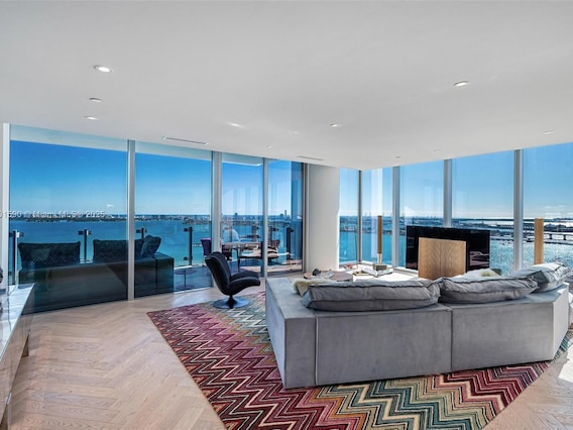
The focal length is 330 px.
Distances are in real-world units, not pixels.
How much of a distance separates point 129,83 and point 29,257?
332 centimetres

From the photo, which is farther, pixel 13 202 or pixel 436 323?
pixel 13 202

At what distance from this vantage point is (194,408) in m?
2.29

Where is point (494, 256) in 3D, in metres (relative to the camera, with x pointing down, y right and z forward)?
(0.76, 3.77, 5.77)

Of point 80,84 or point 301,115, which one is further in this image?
point 301,115

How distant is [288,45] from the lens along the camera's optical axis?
6.62 ft

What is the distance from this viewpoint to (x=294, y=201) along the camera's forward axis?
282 inches

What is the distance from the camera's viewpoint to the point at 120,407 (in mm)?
2321

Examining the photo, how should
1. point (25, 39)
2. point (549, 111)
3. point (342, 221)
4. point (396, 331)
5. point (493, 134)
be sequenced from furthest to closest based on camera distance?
1. point (342, 221)
2. point (493, 134)
3. point (549, 111)
4. point (396, 331)
5. point (25, 39)

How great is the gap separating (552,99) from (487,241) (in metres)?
3.13

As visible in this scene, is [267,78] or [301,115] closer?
[267,78]

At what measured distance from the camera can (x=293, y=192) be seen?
715 centimetres

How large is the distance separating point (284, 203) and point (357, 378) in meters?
4.75

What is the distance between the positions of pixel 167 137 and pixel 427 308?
3.86m

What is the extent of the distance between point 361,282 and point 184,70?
6.96ft

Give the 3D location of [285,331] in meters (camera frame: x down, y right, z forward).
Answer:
(0.85, 0.00, 2.39)

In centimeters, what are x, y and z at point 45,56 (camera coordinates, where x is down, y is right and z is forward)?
(-107, -161, 226)

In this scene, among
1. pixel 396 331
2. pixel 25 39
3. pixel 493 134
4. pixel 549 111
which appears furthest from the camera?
pixel 493 134

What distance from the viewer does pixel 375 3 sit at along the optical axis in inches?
63.0

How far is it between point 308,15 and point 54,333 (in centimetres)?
409

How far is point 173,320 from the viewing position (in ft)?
13.4

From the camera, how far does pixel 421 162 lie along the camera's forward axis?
20.3 feet

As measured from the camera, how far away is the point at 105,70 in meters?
2.44
